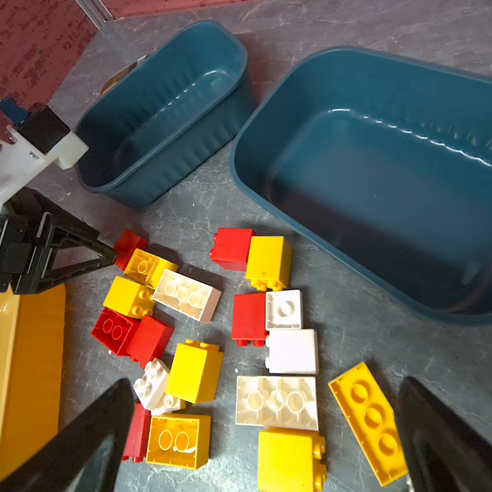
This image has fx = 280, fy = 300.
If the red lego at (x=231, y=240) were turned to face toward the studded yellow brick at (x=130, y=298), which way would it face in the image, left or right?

left

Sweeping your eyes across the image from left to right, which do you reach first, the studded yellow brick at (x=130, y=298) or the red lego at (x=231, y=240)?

the studded yellow brick

